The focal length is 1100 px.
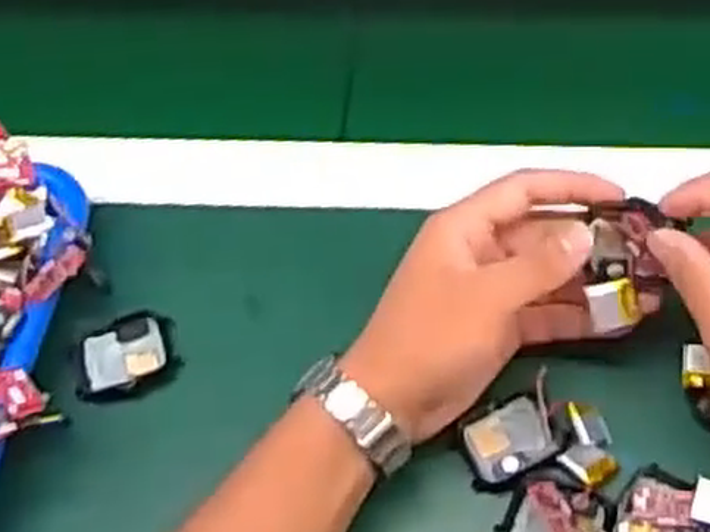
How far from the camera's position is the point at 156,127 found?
78.1cm

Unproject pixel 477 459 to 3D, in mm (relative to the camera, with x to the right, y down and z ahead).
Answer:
(55, 85, 483)

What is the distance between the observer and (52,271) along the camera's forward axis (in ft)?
1.731

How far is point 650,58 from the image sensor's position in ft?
2.021

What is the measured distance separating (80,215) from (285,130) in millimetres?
290

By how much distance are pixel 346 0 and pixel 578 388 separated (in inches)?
16.90

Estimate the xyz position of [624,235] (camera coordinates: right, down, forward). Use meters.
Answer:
(0.116, -0.013, 0.459)

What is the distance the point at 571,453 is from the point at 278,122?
1.372 ft

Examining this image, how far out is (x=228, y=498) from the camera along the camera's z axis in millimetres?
437

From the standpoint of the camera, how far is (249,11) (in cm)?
80.9

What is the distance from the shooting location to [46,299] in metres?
0.528

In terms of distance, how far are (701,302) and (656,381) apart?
7.5 cm

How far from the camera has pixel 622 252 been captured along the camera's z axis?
0.462 metres

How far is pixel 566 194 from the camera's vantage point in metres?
0.463

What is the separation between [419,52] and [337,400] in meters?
0.247

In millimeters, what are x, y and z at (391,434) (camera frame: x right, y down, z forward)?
(16, 68, 452)

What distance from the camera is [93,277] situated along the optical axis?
56.0 centimetres

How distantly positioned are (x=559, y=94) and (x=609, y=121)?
3.4 cm
